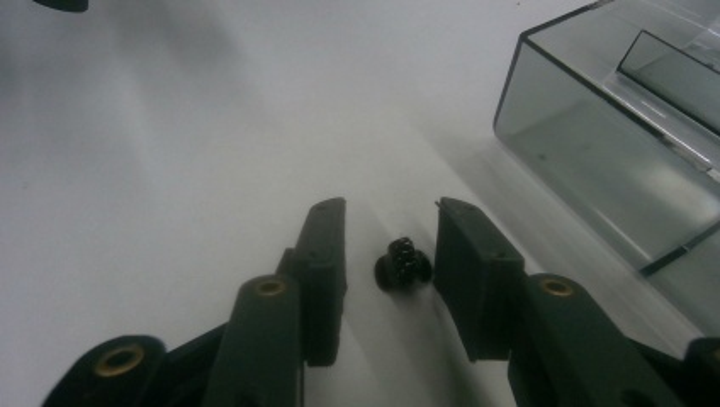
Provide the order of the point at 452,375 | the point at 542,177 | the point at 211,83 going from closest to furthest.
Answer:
the point at 452,375, the point at 542,177, the point at 211,83

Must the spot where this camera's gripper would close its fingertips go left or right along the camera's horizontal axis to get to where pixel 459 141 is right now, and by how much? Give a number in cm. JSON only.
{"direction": "right", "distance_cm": 2.8}

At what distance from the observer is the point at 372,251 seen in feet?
0.38

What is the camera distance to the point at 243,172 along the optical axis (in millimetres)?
135

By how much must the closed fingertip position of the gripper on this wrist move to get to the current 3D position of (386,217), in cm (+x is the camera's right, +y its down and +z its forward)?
(0.0, -0.2, 1.0)

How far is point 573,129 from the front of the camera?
3.92 inches

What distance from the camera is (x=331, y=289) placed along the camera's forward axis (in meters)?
0.07

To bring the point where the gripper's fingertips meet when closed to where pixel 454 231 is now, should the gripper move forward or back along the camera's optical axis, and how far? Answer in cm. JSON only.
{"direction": "back", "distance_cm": 3.3}

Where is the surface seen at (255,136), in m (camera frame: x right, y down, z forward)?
(-0.040, -0.026, 0.144)

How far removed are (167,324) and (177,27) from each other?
150 millimetres

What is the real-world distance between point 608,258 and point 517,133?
4.7cm

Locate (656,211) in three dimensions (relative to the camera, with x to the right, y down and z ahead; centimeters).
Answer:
(9.1, 0.2, 11.3)

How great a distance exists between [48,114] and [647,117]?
9.40 inches

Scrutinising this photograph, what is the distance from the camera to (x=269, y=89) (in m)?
0.16

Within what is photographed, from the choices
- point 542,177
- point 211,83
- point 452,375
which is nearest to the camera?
point 452,375

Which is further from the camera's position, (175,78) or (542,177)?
(175,78)

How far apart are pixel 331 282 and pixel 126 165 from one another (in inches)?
4.44

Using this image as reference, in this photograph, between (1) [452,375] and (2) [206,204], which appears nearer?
(1) [452,375]

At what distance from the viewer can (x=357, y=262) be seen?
0.376 feet

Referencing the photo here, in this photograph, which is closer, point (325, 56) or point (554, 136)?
point (554, 136)

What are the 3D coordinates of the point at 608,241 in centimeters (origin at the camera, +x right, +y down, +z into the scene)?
(7.6, 1.2, 11.2)

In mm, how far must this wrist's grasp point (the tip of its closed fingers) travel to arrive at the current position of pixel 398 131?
46

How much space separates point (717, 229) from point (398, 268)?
9.9 cm

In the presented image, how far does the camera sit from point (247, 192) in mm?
130

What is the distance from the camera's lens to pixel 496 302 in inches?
2.67

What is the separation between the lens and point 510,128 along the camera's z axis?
0.12 meters

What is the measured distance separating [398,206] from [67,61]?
0.17 m
